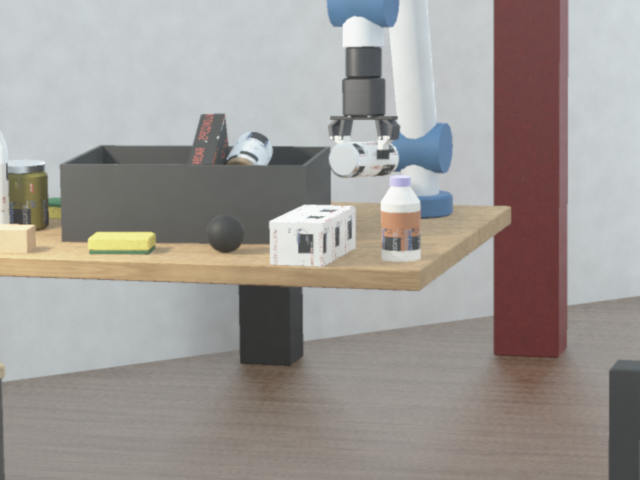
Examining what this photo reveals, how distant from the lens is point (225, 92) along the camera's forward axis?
7161 mm

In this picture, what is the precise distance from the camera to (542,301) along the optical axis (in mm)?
7102

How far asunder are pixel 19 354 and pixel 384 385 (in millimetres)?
1033

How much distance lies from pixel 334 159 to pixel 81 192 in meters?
0.39

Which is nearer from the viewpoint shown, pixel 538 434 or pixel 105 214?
pixel 105 214

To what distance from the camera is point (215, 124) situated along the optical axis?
383.7 centimetres

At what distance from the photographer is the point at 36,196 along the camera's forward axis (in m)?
3.86

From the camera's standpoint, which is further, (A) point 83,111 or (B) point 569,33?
(B) point 569,33

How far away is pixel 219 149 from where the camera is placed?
3795 mm

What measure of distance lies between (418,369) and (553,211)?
1.971ft

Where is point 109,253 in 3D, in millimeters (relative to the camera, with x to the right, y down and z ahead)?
(-312, 20, 3635)

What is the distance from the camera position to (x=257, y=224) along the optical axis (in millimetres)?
3713

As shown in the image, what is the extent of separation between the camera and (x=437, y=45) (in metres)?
7.56

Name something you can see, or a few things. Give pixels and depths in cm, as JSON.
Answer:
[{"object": "bottle", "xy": [400, 222], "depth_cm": 353.2}, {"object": "box", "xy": [312, 235], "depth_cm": 349.8}]

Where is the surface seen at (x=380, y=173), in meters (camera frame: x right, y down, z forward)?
(0.092, -0.101, 3.745)

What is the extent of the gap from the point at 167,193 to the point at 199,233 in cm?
7.8

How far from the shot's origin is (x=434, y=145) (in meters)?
3.95

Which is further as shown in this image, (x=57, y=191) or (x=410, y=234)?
(x=57, y=191)
